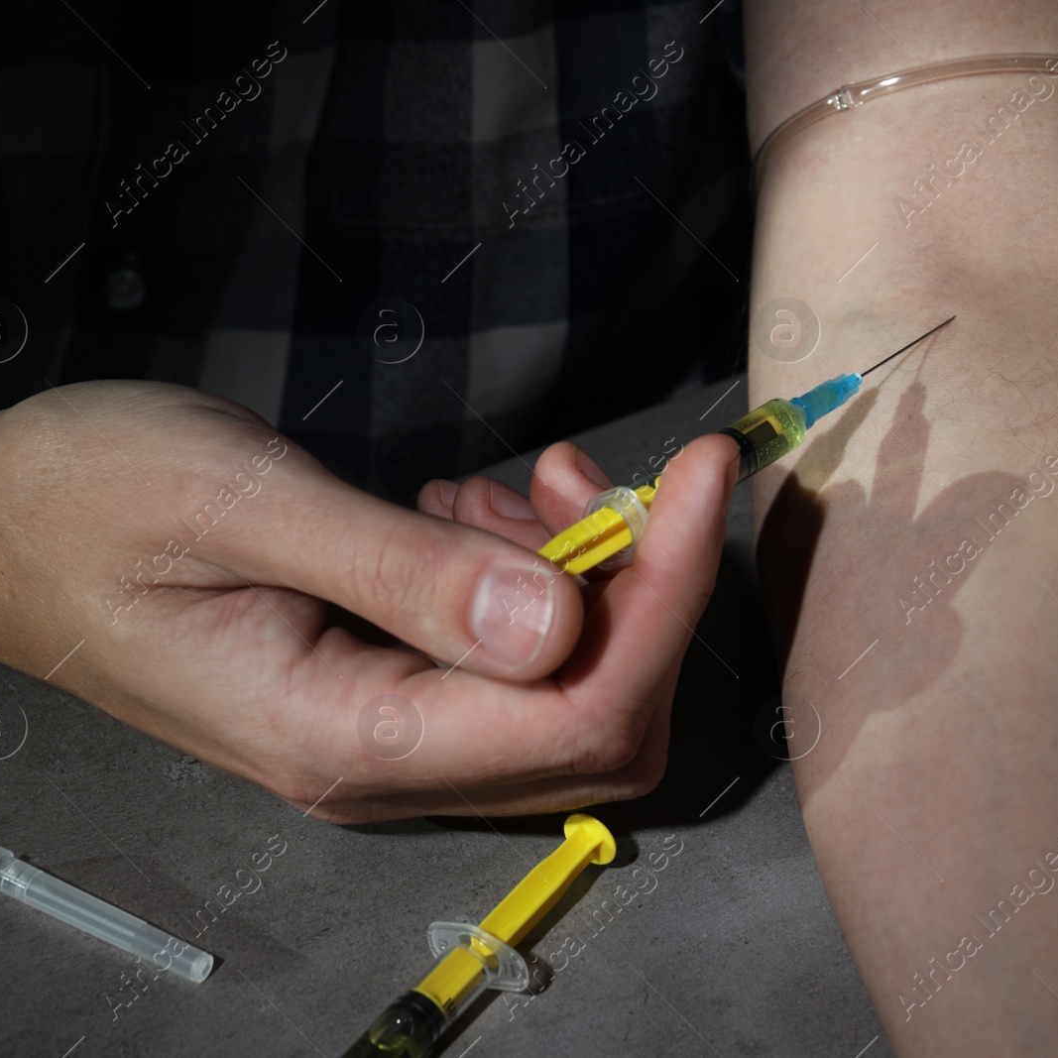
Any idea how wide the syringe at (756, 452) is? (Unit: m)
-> 0.009 metres.
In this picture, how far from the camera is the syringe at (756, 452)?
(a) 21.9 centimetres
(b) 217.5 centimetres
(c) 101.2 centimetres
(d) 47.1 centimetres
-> a
